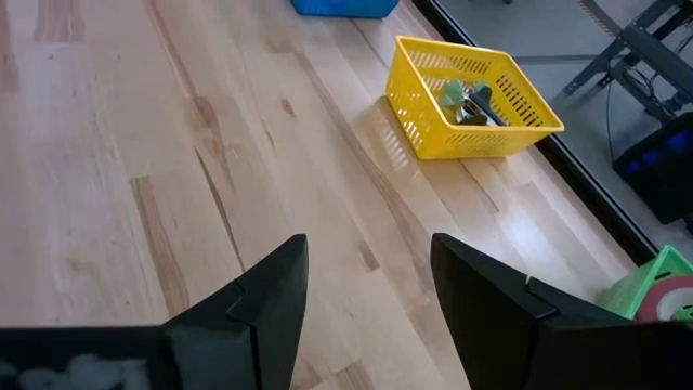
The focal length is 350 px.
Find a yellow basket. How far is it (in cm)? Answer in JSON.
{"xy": [431, 63], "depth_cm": 35.4}
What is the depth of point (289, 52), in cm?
34.0
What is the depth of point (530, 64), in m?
2.812
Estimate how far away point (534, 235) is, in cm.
32.3
